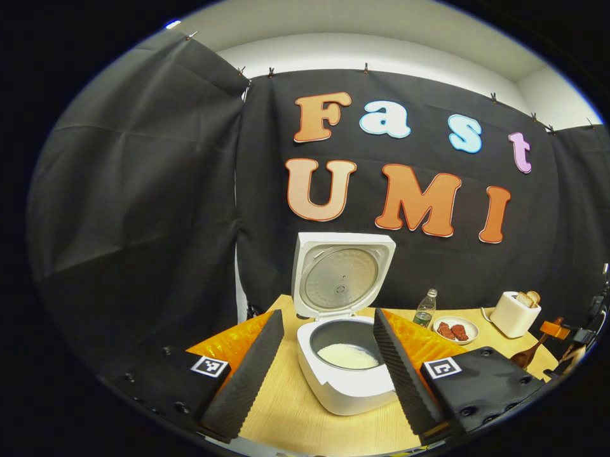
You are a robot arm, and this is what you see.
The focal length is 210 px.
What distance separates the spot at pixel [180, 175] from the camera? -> Approximately 0.642 m.
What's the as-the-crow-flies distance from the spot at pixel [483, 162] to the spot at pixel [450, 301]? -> Approximately 0.799 m.
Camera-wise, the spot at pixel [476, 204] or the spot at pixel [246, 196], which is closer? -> The spot at pixel [476, 204].
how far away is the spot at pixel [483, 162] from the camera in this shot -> Approximately 0.622 m.
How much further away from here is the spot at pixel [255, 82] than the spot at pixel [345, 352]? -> Approximately 0.402 m.
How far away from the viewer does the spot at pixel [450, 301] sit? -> Approximately 0.755 m.
